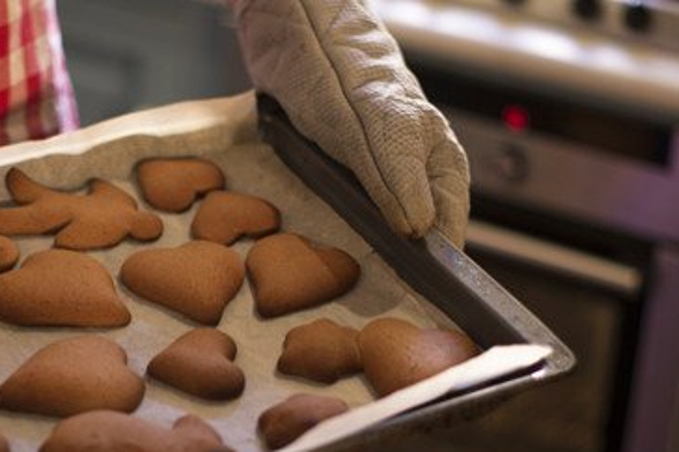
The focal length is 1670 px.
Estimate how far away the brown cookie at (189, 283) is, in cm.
101.6
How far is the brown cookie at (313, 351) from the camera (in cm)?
95.1
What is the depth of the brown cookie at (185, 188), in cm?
110.4
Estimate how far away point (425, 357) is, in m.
0.936
